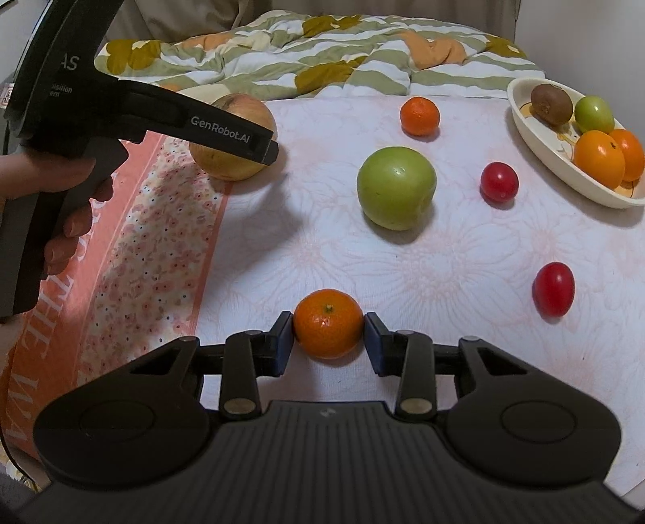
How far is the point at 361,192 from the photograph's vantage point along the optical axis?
183 mm

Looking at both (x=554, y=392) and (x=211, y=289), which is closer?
(x=554, y=392)

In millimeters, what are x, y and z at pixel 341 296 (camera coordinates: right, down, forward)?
(7, 22, 137)

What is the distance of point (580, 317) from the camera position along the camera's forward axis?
0.491ft

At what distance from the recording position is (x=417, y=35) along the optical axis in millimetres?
707

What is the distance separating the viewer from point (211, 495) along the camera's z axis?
32 mm

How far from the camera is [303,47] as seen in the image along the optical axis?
77.8 cm

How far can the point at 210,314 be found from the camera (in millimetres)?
181

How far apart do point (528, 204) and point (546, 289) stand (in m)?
0.086

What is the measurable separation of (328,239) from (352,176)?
0.060 meters

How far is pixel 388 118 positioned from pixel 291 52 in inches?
27.92

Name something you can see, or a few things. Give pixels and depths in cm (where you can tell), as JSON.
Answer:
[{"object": "white oval dish", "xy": [536, 137], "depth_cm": 19.7}, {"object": "small green fruit", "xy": [594, 114]}, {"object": "small mandarin", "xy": [327, 329], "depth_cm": 12.7}, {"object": "kiwi", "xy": [551, 104], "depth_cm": 22.4}, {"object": "big green apple", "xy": [396, 188], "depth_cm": 16.7}]

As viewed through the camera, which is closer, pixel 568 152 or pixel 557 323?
pixel 557 323

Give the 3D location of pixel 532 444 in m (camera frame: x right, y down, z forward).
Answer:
(0.038, 0.037, 0.037)

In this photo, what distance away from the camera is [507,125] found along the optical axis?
0.832 feet

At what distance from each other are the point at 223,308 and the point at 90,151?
0.406 ft

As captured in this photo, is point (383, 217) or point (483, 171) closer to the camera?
point (383, 217)

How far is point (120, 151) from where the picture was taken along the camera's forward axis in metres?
0.132
